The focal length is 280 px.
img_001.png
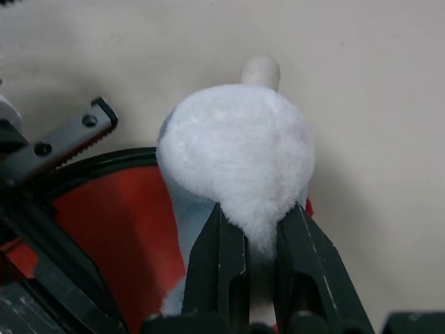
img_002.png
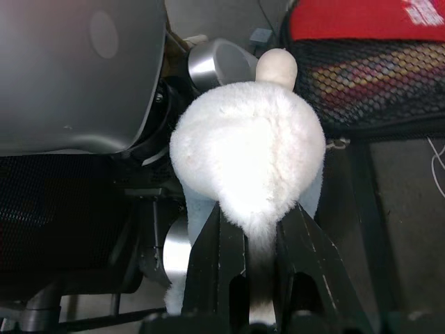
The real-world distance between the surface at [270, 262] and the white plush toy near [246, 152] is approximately 30 mm.
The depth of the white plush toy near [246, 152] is 76 mm.
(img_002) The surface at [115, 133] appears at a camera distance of 148 mm.
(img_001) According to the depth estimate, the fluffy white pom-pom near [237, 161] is 74 mm from the camera.
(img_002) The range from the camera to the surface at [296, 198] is 74 mm.
